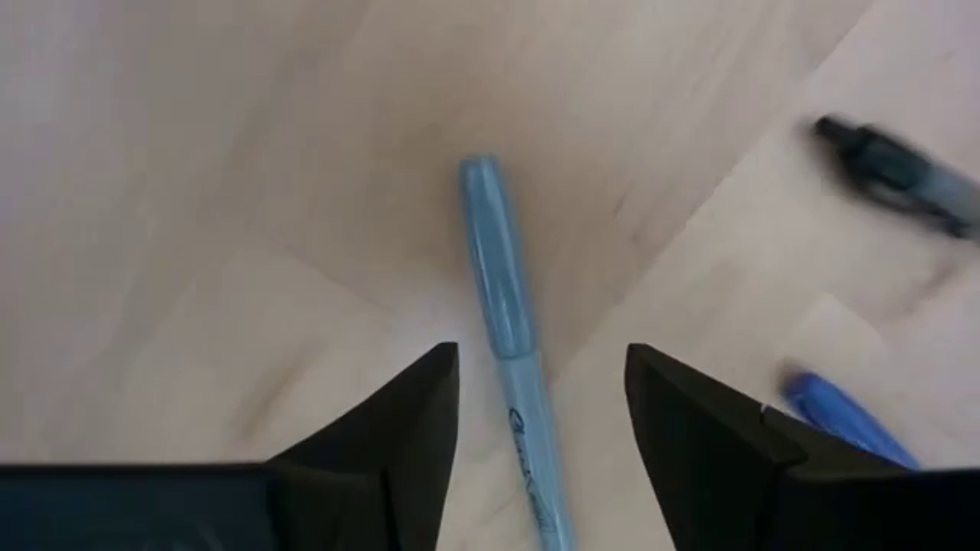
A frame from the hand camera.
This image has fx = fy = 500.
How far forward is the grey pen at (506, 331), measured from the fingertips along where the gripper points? About 0.027 metres, forward only.
